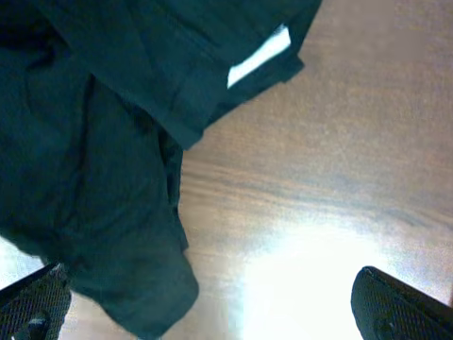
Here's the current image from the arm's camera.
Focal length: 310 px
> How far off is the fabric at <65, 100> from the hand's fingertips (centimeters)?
Approx. 25.6cm.
